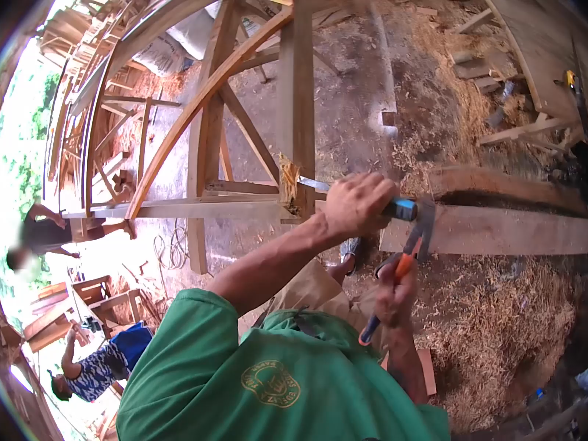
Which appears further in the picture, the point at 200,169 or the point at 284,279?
the point at 200,169

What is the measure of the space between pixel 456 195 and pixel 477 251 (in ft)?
1.082

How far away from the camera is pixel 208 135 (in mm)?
663

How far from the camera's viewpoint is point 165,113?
65.63 inches

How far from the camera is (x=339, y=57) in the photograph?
4.054 ft

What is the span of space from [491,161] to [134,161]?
3287 mm

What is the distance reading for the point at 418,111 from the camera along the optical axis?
42.94 inches

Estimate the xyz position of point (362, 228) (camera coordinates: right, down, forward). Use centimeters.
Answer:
(9.6, 1.1, 30.4)

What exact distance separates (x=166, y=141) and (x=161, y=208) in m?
0.174

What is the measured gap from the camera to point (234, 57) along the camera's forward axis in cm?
38.1

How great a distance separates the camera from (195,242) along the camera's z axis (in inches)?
26.68

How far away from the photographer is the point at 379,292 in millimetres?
328

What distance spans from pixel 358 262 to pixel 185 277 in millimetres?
1461

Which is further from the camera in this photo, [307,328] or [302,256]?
[307,328]

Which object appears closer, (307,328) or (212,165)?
(307,328)

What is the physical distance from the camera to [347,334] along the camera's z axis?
50.0cm

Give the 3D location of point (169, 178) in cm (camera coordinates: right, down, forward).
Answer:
(-110.8, -37.4, 177.1)

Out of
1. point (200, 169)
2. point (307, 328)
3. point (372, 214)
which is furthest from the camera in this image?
point (200, 169)

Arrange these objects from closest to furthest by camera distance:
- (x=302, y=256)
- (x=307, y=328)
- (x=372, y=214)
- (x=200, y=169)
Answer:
(x=372, y=214)
(x=302, y=256)
(x=307, y=328)
(x=200, y=169)

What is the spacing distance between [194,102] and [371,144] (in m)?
1.058

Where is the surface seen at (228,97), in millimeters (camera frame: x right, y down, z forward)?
(-236, -430, 684)

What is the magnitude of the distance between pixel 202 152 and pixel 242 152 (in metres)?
0.936

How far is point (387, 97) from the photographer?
115.4 centimetres
